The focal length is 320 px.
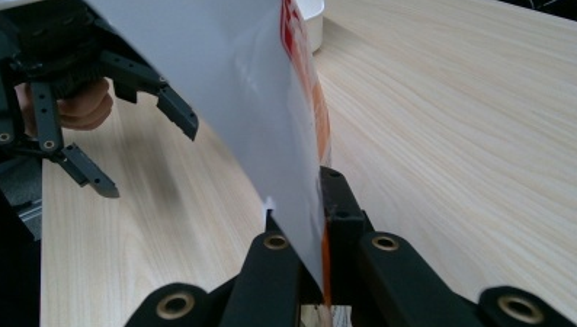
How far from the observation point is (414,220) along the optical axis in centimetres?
22.6

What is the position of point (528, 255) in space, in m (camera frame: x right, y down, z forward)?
(0.150, 0.057, 0.199)

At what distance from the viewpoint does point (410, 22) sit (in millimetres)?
430

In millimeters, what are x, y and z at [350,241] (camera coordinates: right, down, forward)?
(15, 19, 77)

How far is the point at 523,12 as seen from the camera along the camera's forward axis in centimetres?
40.6

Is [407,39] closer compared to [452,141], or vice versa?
[452,141]

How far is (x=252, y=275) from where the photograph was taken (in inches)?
2.40

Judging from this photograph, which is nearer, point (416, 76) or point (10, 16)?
point (10, 16)

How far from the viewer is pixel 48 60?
20.4cm

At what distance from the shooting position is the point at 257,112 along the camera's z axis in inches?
2.60

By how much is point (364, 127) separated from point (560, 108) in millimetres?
169

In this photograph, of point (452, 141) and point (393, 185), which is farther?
point (452, 141)

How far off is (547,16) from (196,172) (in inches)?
17.73

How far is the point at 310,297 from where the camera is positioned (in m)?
0.07

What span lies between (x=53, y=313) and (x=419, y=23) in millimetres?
494

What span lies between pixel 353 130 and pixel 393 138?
0.120 feet

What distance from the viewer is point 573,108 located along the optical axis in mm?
281

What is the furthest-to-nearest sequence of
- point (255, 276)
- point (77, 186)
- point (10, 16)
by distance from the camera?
point (77, 186) > point (10, 16) > point (255, 276)

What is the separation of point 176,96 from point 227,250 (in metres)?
0.12

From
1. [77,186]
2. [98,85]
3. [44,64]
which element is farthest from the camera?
[77,186]

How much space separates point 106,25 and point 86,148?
0.17 metres

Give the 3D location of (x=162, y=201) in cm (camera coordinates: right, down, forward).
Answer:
(-11.1, 3.3, 27.3)

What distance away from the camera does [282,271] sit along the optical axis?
62 mm
